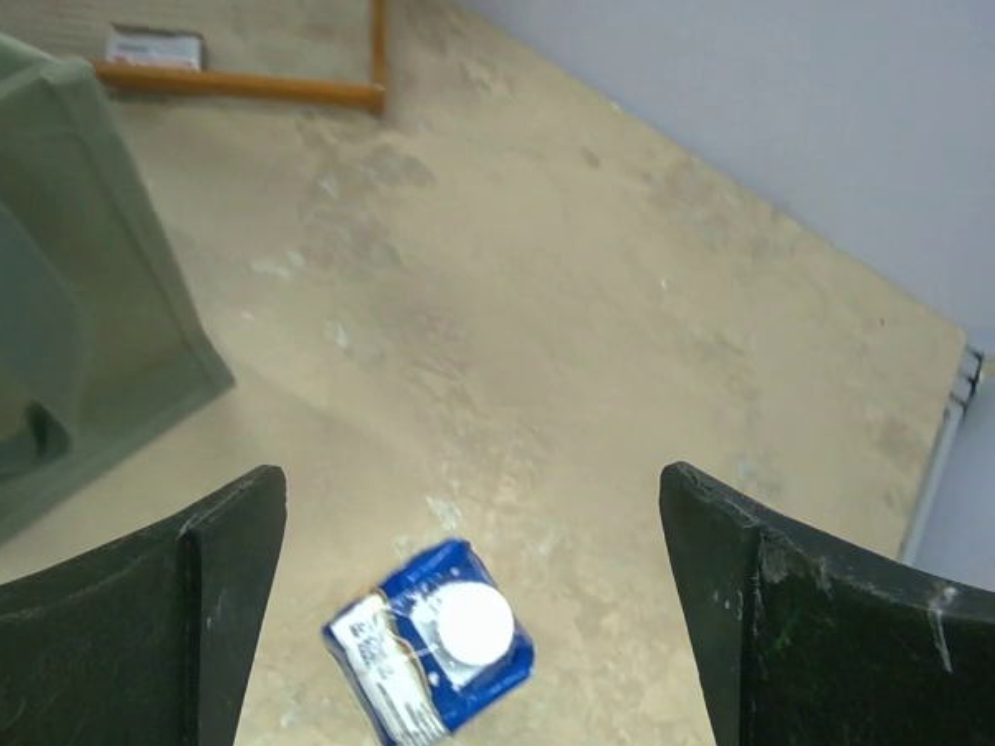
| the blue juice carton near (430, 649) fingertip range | 11.1 centimeters. |
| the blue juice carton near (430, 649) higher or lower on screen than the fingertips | Lower. |
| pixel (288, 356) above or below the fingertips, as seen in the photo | Above. |
